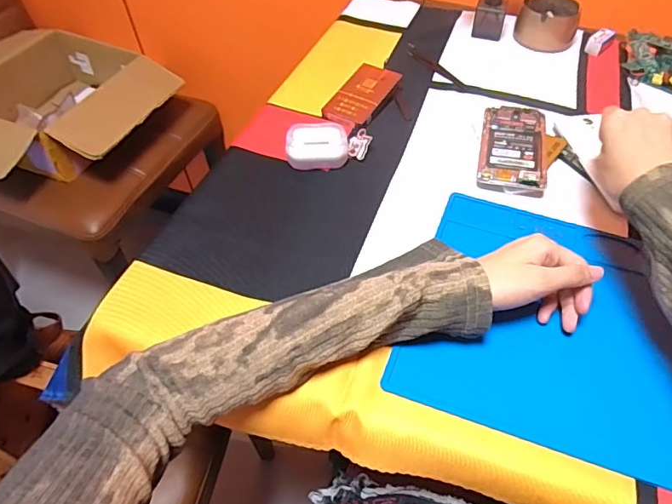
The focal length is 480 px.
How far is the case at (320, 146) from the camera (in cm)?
51.8
